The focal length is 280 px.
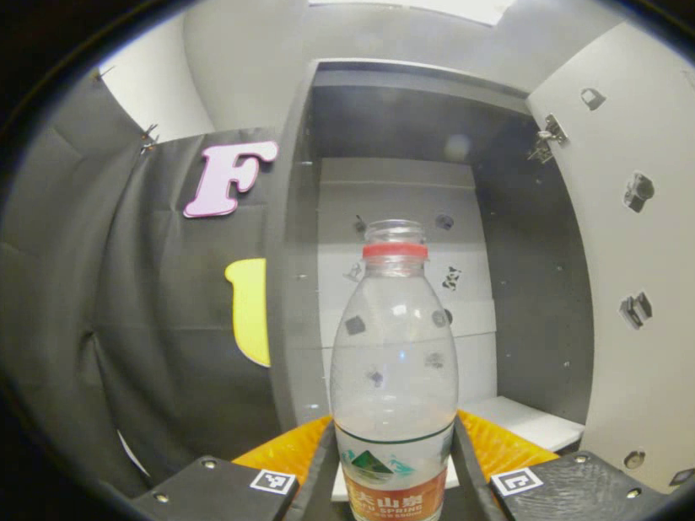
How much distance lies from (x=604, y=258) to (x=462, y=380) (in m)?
0.410

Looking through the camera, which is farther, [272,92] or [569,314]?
[272,92]

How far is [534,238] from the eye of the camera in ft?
1.300

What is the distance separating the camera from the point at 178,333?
62.5cm

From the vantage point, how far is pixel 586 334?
255 mm

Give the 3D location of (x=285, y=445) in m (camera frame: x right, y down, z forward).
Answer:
(-0.034, 0.096, 0.097)

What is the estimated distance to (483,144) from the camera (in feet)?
1.669

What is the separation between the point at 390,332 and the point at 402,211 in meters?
0.539

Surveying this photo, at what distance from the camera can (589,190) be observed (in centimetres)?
24.8

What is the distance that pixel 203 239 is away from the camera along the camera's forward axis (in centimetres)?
74.5

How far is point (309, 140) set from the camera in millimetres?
386

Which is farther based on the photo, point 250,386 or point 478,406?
point 250,386

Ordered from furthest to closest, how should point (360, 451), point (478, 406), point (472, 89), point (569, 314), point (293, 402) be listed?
1. point (478, 406)
2. point (472, 89)
3. point (569, 314)
4. point (293, 402)
5. point (360, 451)

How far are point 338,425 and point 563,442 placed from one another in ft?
1.247

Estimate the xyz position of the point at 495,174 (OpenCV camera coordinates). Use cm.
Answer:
(32.2, -23.2, 51.7)

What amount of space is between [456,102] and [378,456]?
52.9 centimetres

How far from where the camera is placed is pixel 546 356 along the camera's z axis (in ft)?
1.125

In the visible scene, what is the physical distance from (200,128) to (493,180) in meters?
2.470

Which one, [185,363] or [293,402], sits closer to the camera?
[293,402]

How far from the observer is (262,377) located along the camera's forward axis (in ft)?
1.968

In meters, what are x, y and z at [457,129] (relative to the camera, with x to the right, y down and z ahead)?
(0.209, -0.313, 0.463)

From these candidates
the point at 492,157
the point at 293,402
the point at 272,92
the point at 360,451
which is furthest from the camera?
the point at 272,92

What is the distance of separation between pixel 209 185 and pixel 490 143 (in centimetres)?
86.5
